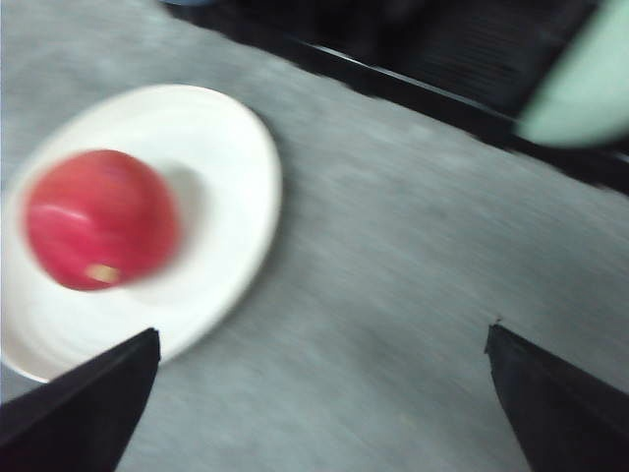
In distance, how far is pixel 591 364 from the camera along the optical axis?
196mm

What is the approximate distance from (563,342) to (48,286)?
0.303m

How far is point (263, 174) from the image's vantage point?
10.62 inches

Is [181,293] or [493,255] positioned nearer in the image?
[493,255]

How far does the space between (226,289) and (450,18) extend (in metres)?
0.222

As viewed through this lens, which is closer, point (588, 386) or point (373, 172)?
point (588, 386)

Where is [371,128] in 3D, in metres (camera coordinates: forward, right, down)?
(0.279, 0.031, -0.067)

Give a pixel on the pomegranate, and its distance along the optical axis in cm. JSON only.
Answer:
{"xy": [99, 219], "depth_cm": 22.1}

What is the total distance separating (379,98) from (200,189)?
5.16 inches

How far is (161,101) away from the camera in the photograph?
315 millimetres

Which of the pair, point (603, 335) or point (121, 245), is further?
point (121, 245)

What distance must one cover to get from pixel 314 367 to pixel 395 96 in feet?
0.553

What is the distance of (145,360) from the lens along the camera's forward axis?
0.343 feet

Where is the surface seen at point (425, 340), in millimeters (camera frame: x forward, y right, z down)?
(218, 50, 52)

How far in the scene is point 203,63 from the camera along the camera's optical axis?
0.346 metres

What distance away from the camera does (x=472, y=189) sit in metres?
0.244

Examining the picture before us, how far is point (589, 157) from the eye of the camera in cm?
21.6

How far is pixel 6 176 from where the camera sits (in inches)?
13.80
